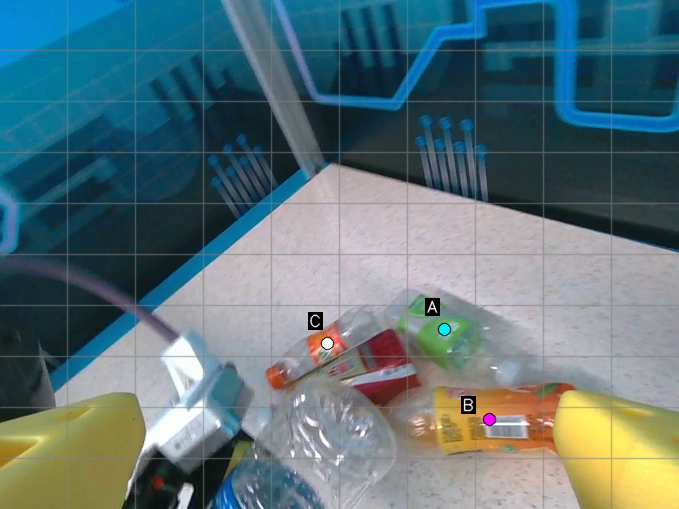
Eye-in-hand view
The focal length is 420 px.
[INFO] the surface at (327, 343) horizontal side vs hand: Left
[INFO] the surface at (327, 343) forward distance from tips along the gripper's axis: 32.5 centimetres
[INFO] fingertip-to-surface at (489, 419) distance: 31.9 centimetres
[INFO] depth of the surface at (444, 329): 44.5 centimetres
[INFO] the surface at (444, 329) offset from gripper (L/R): 10.9 centimetres to the right
